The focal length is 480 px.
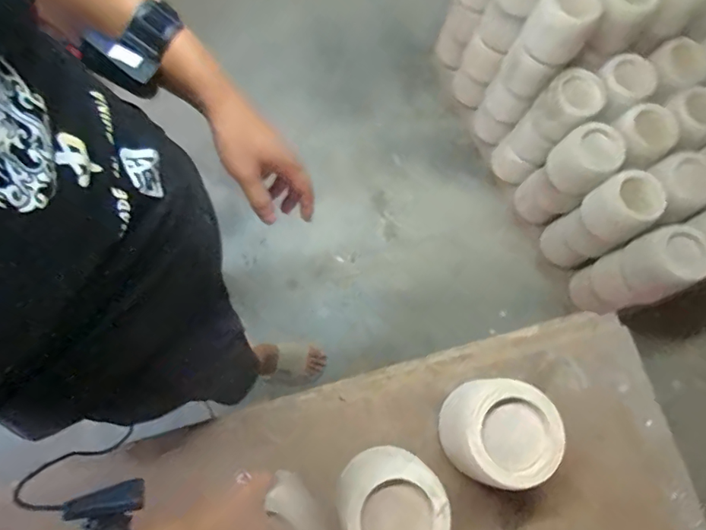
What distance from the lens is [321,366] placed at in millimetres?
1308

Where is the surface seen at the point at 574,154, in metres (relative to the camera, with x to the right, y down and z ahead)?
(0.489, -0.243, 1.075)

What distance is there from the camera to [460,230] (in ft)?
4.699

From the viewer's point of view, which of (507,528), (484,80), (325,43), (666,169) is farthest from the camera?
(325,43)

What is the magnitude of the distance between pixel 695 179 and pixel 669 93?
8.86 inches

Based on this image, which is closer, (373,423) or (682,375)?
(373,423)

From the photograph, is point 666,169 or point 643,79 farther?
point 643,79

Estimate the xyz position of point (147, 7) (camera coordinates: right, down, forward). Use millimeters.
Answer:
(-187, -234, 437)

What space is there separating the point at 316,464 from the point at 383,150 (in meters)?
1.052

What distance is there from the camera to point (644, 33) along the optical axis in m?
1.116

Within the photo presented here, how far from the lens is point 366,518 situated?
559 mm

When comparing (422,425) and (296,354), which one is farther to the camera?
(296,354)

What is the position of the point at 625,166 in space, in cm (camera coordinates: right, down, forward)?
(58.8, -21.3, 105.5)

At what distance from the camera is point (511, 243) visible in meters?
1.401

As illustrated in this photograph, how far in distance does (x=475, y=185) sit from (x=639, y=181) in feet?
1.588

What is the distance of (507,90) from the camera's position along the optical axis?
1237mm

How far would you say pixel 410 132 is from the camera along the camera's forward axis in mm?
1496

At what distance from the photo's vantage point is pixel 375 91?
1.537m

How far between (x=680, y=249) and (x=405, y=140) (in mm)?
788

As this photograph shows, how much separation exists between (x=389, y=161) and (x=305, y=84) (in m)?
0.372

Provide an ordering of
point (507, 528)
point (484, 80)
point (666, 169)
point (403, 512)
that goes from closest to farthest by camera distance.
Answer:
point (403, 512)
point (507, 528)
point (666, 169)
point (484, 80)

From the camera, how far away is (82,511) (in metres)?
0.439

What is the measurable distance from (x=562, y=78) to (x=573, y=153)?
17.8 cm
